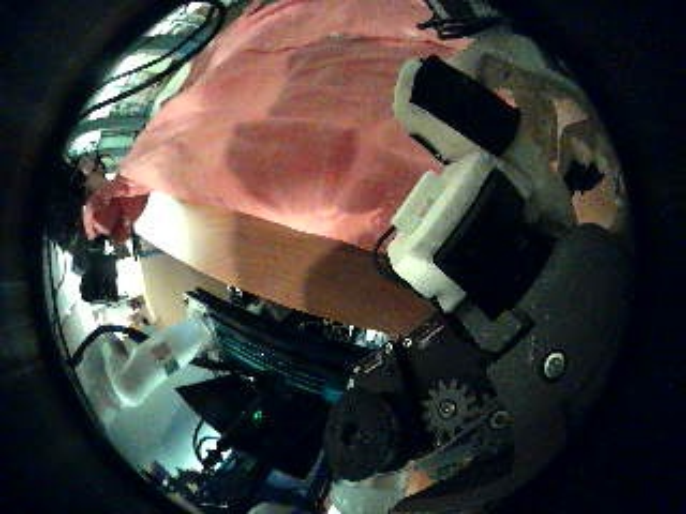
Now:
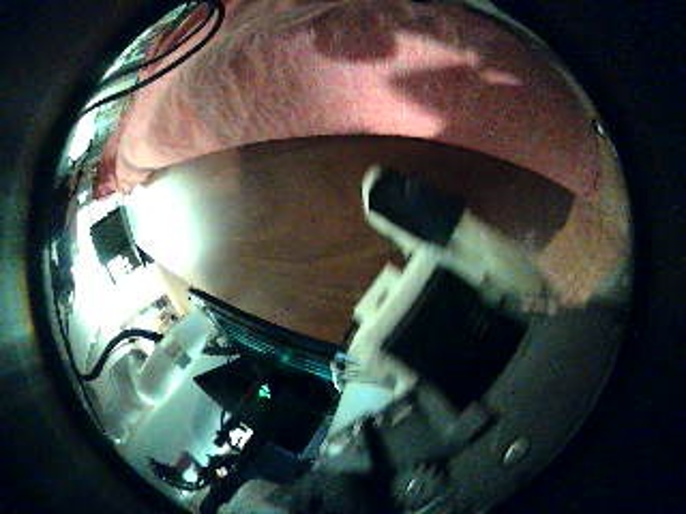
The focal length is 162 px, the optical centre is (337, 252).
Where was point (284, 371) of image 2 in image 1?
[283, 393]
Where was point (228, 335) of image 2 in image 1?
[223, 348]
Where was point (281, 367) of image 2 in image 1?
[281, 388]
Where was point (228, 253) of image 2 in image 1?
[315, 250]
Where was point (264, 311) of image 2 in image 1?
[331, 309]
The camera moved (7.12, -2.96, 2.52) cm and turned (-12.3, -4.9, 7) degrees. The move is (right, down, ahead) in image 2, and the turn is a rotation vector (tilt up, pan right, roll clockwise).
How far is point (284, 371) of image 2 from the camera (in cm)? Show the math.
Match in image 1: (283, 393)
Lens distortion: too large to triangulate
Estimated depth ≈ 34.1 cm
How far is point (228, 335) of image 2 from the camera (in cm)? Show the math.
Match in image 1: (223, 348)
Lens distortion: too large to triangulate
Estimated depth ≈ 37.0 cm
